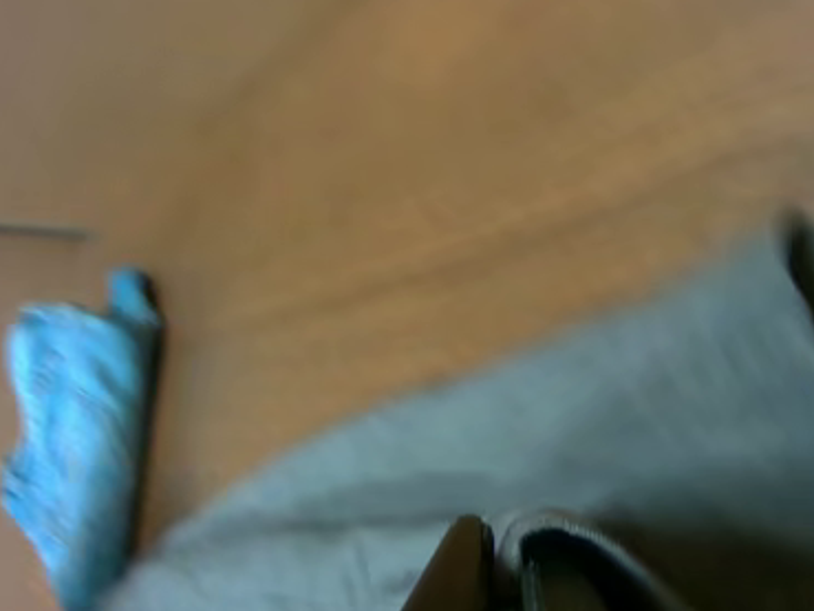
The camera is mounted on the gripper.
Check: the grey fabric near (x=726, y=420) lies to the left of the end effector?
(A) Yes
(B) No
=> B
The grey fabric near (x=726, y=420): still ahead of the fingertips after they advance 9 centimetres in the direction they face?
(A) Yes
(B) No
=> B
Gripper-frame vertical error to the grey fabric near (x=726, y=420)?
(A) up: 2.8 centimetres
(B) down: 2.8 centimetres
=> B
